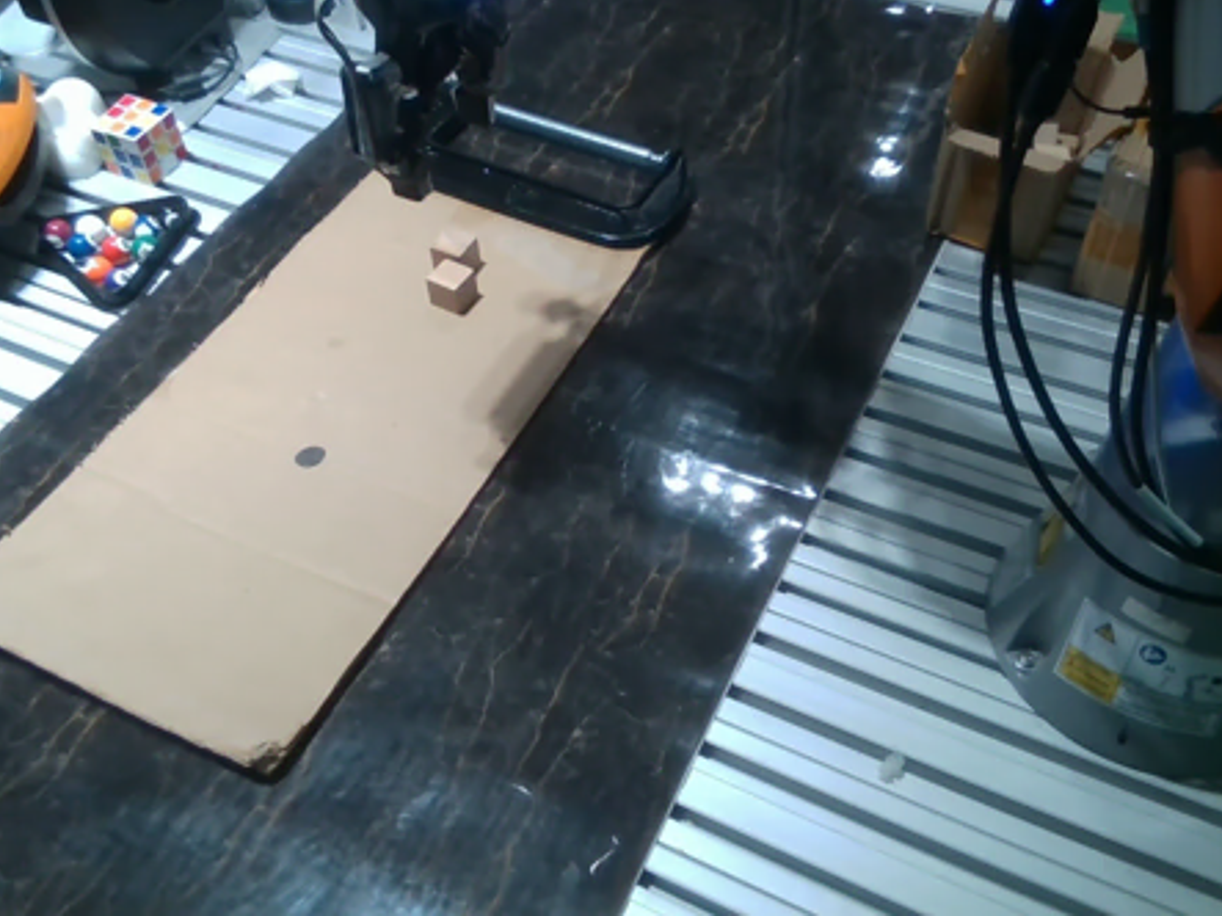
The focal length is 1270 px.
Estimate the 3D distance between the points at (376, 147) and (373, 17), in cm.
7.3
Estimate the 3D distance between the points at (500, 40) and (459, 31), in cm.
6.6
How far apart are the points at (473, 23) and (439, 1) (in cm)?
11.5
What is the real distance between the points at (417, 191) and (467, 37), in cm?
10.0
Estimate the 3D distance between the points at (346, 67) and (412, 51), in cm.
4.3
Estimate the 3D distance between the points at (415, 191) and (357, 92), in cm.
8.6
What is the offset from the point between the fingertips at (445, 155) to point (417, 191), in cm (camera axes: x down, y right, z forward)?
3.0, -1.3, -3.6
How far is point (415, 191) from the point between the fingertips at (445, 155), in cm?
5.0
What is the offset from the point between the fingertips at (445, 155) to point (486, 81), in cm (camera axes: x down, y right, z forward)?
-4.9, 2.8, -0.3
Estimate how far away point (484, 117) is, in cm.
86.0
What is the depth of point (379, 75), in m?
0.725
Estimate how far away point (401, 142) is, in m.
0.770
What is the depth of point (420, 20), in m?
0.726
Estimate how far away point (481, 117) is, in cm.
86.1
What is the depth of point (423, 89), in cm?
76.2
